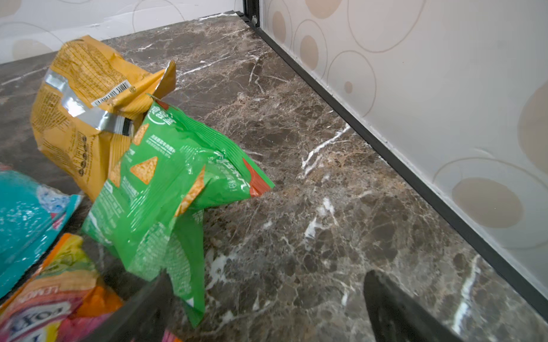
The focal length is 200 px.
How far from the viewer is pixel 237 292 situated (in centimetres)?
15.9

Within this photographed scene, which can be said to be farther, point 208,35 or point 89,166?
point 208,35

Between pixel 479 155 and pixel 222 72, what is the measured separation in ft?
1.116

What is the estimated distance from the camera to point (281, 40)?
17.37 inches

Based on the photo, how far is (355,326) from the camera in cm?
15.1

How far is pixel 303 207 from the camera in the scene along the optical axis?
0.198 metres

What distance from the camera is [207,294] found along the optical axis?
0.516 ft

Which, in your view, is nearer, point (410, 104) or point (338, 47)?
point (410, 104)

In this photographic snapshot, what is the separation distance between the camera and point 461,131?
22.2cm

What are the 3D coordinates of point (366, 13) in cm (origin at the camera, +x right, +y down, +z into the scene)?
(12.0, -19.2, 25.9)

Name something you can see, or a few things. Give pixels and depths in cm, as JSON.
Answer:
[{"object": "yellow packet", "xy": [84, 116], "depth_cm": 17.4}]

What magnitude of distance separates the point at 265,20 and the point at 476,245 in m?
0.527

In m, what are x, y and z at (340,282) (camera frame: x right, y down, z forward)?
(0.054, 0.086, 0.165)

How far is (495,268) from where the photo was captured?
176 mm

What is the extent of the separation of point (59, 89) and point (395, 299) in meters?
0.290

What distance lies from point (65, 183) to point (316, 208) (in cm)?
25.9

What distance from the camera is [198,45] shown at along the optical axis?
0.352 metres
